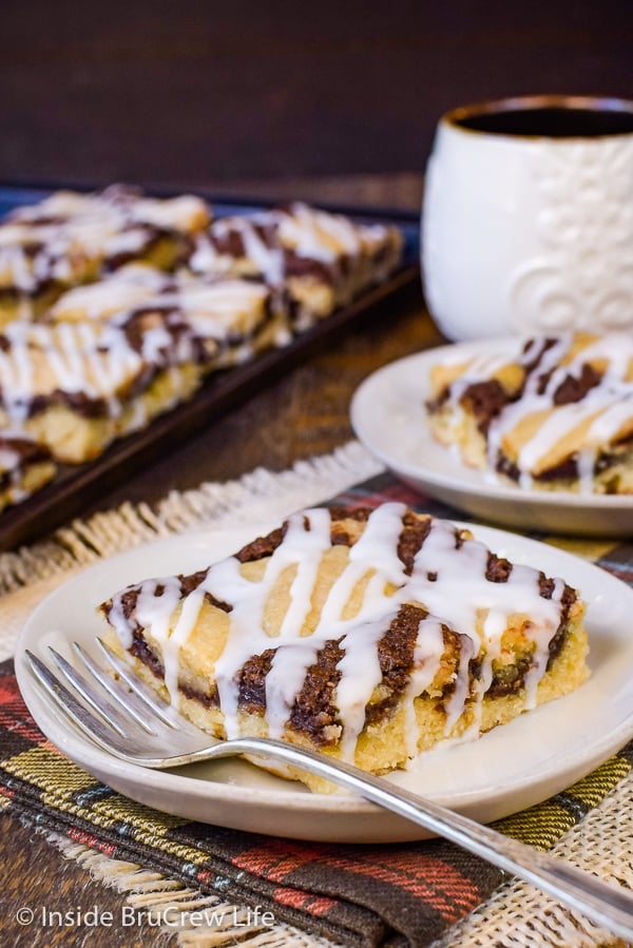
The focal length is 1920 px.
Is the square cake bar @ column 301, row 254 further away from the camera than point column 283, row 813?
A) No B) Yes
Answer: B
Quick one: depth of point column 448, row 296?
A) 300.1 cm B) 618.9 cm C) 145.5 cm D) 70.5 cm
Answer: D
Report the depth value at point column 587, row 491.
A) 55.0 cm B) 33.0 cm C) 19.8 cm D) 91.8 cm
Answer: A
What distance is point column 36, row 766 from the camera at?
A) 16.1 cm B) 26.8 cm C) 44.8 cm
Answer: C
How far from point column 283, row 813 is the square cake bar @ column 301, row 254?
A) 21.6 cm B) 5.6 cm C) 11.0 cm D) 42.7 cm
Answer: D
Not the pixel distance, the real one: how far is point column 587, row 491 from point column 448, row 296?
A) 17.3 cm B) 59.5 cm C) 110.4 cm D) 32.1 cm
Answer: A
